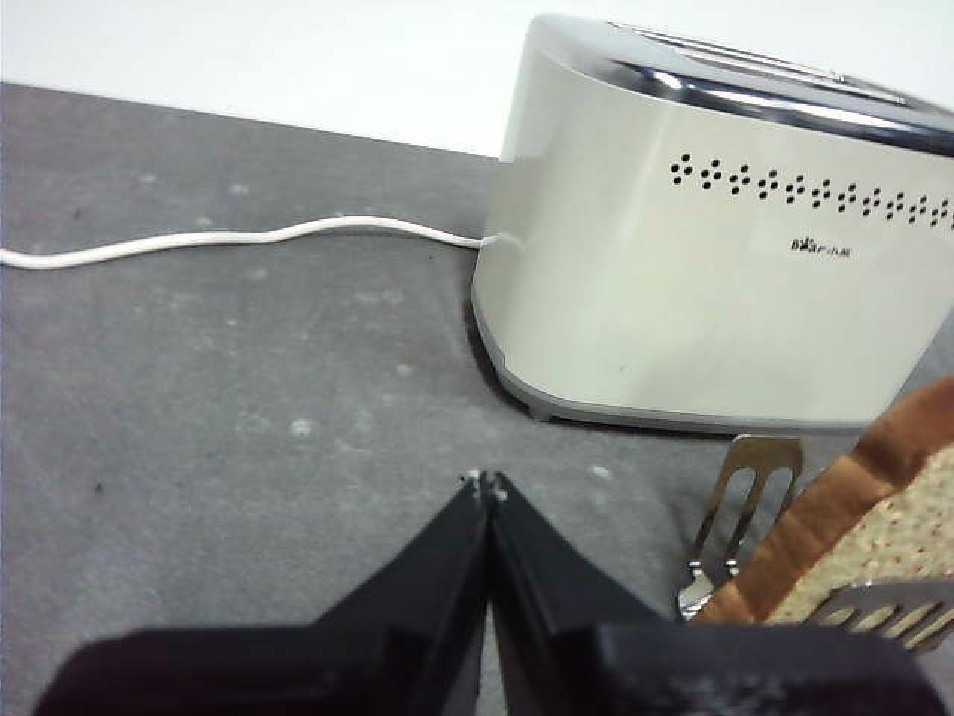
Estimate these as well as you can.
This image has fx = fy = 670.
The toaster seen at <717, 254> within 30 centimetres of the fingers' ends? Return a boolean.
true
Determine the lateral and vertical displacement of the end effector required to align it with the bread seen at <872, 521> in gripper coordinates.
right by 10.9 centimetres, down by 3.9 centimetres
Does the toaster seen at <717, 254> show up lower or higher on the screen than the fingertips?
higher
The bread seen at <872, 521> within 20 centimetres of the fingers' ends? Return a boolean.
true
